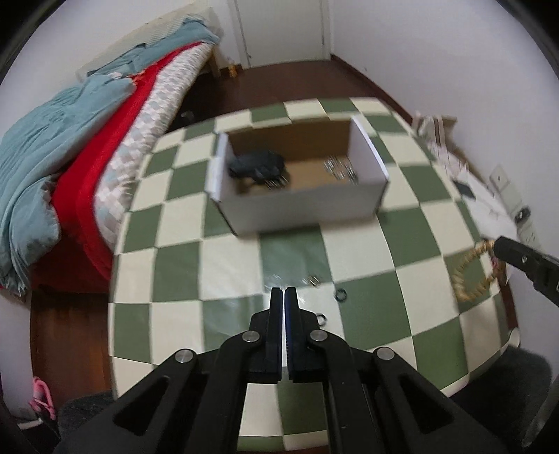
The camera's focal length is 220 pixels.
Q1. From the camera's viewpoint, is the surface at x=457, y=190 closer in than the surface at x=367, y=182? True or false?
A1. false

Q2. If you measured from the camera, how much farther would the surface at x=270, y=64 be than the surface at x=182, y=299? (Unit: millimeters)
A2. ~1443 mm

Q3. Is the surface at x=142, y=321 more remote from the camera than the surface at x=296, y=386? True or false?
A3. true

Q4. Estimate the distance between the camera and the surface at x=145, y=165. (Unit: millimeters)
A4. ~361 mm

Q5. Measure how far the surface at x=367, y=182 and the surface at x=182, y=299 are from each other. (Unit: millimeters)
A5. ~240 mm

